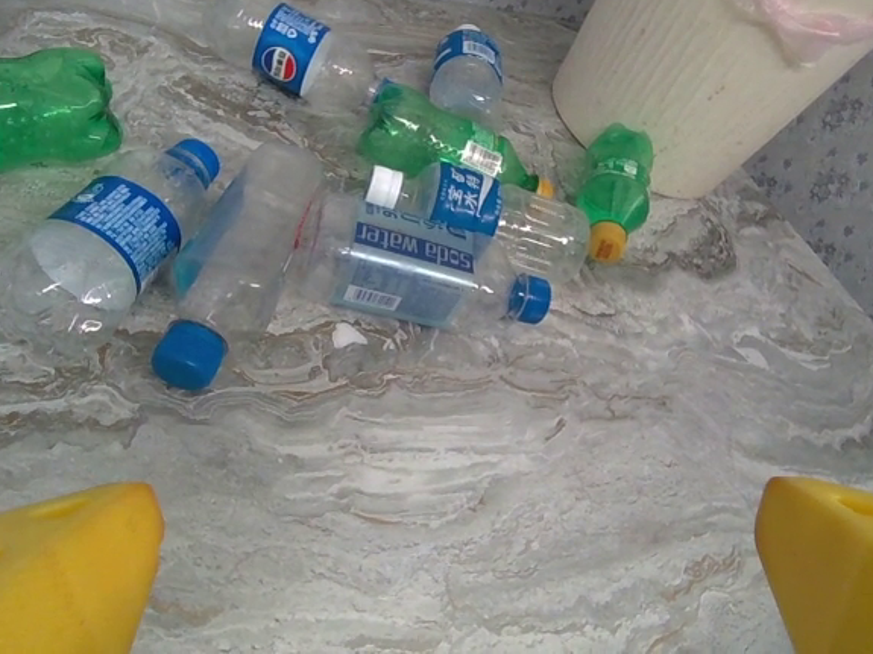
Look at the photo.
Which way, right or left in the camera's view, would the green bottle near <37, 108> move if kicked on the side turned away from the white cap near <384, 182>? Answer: Right.
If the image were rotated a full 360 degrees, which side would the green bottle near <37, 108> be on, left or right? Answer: Left.
